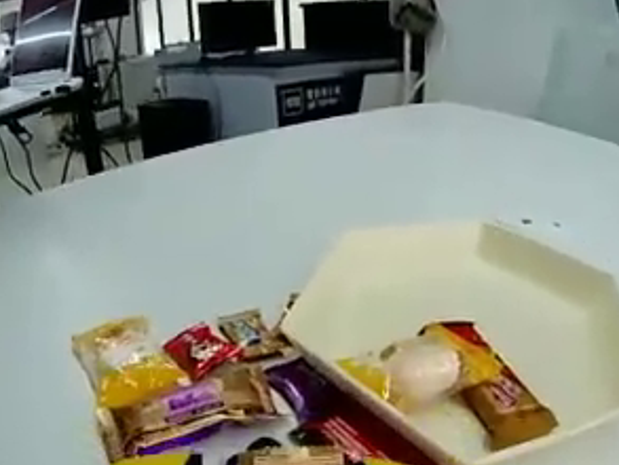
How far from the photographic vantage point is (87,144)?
2.540 ft

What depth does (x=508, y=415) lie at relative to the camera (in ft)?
0.58

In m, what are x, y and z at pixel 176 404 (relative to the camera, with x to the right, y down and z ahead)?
(-0.060, 0.079, 0.187)

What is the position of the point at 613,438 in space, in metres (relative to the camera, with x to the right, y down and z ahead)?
(0.161, 0.102, 0.173)

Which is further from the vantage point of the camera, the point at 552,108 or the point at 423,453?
the point at 552,108

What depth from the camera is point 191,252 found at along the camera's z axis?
1.188ft

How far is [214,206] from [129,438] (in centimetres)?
30.6

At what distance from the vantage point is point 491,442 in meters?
0.17

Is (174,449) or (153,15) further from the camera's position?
(153,15)

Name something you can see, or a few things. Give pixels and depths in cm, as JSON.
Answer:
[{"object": "container", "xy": [563, 273], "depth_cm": 27.6}]

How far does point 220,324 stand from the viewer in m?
0.26

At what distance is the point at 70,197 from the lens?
0.50 meters

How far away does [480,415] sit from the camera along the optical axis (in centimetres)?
18.6

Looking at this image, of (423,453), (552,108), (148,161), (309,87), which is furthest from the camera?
(309,87)

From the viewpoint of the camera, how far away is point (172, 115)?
240.6 centimetres

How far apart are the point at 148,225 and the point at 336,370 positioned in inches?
11.48

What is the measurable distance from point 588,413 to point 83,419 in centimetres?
26.3

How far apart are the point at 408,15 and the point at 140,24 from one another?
4.29 meters
